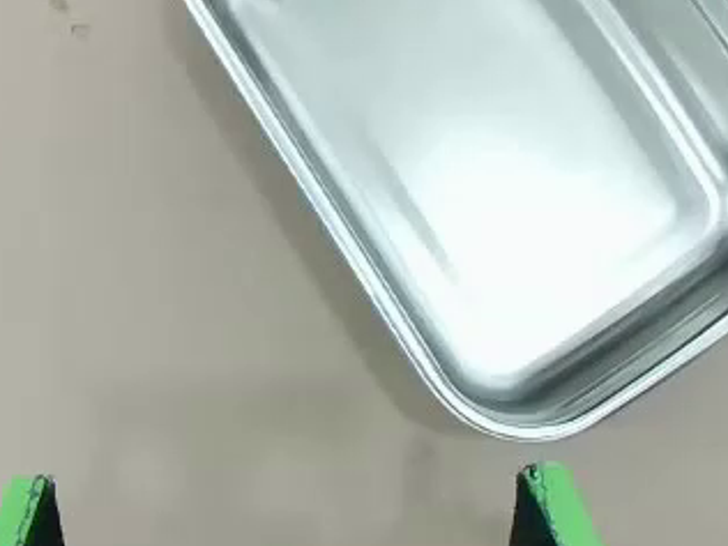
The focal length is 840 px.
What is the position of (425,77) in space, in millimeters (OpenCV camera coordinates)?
(19, -60, 252)

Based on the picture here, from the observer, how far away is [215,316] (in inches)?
9.82

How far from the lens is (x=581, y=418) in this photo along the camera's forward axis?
189mm

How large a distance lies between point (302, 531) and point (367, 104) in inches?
5.12

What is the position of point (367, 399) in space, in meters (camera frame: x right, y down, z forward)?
(0.001, 0.037, 0.246)

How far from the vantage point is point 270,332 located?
24.9 centimetres

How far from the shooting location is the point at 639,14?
241 millimetres

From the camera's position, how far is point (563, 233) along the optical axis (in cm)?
24.6

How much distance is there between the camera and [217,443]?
0.806ft

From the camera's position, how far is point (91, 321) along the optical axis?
25.0 cm

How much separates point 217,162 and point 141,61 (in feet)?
0.143

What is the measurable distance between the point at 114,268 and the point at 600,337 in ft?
0.490

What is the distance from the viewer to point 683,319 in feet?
0.757

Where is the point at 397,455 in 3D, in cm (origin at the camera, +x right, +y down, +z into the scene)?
(1.1, 5.4, 24.4)

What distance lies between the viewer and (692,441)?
0.242 metres

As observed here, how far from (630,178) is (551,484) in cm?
14.3

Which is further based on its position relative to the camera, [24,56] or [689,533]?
[24,56]

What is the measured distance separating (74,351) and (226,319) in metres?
0.050

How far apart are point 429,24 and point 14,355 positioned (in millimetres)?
169
